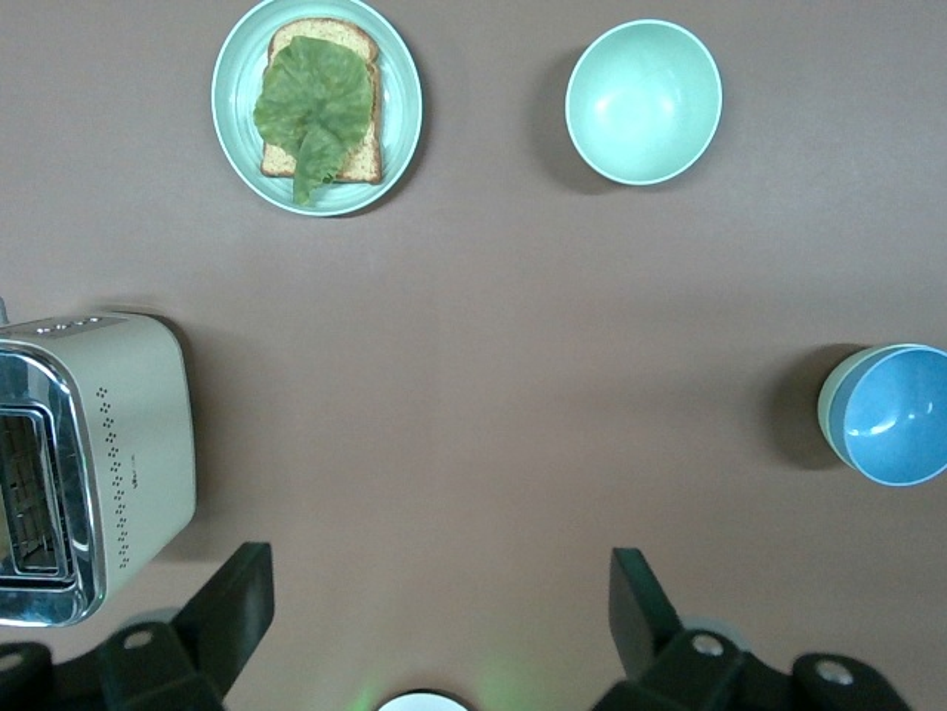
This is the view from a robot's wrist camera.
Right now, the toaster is 431 mm from the gripper tips.
